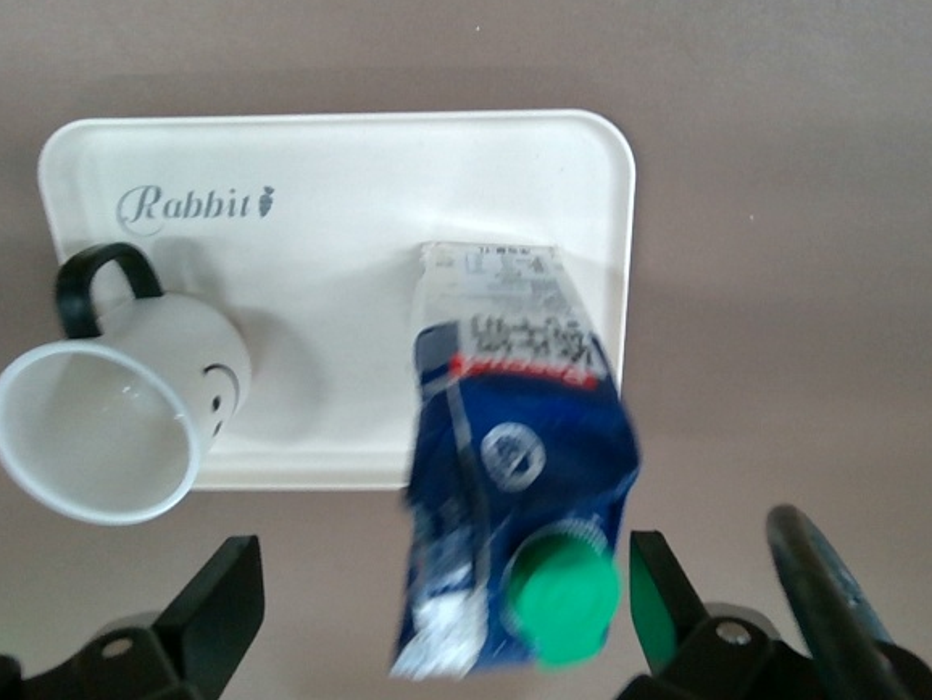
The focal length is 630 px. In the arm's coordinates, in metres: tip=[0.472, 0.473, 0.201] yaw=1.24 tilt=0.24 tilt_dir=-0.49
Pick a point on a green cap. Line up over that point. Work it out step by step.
Green cap: pixel (565, 583)
Where the gripper would land: (446, 542)
Gap right in the picture: about 0.029 m
Gap up in the picture: about 0.002 m
Picture right, in the arm's axes = (cos(yaw), sin(yaw)) = (cos(1.24), sin(1.24)) = (0.325, 0.946)
Picture up, in the arm's axes = (-sin(yaw), cos(yaw)) = (-0.946, 0.325)
Move = gap right * picture right + gap up * picture up = 0.029 * (0.325, 0.946) + 0.002 * (-0.946, 0.325) = (0.008, 0.028) m
Target = tip + move = (0.472, 0.473) + (0.008, 0.028) = (0.480, 0.501) m
Distance to move = sqrt(0.008^2 + 0.028^2) = 0.029 m
Lined up to begin with (within 0.02 m)? 0.029 >= 0.02, so no
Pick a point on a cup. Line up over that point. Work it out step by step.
Cup: pixel (105, 416)
Where the gripper would land: (446, 542)
Gap right in the picture: about -0.195 m
Gap up in the picture: about -0.047 m, ignoring height (the point only appears above the landing spot because of the viewpoint)
Picture right, in the arm's axes = (cos(yaw), sin(yaw)) = (cos(1.24), sin(1.24)) = (0.325, 0.946)
Picture up, in the arm's axes = (-sin(yaw), cos(yaw)) = (-0.946, 0.325)
Move = gap right * picture right + gap up * picture up = -0.195 * (0.325, 0.946) + (-0.047) * (-0.946, 0.325) = (-0.019, -0.200) m
Target = tip + move = (0.472, 0.473) + (-0.019, -0.200) = (0.453, 0.273) m
Distance to move = sqrt((-0.019)^2 + (-0.200)^2) = 0.201 m
Lined up to begin with (within 0.02 m)? 0.201 >= 0.02, so no
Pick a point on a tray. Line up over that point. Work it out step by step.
Tray: pixel (292, 223)
Where the gripper would land: (446, 542)
Gap right in the picture: about -0.098 m
Gap up in the picture: about 0.046 m
Picture right, in the arm's axes = (cos(yaw), sin(yaw)) = (cos(1.24), sin(1.24)) = (0.325, 0.946)
Picture up, in the arm's axes = (-sin(yaw), cos(yaw)) = (-0.946, 0.325)
Move = gap right * picture right + gap up * picture up = -0.098 * (0.325, 0.946) + 0.046 * (-0.946, 0.325) = (-0.075, -0.078) m
Target = tip + move = (0.472, 0.473) + (-0.075, -0.078) = (0.397, 0.395) m
Distance to move = sqrt((-0.075)^2 + (-0.078)^2) = 0.108 m
Lined up to begin with (within 0.02 m)? 0.108 >= 0.02, so no
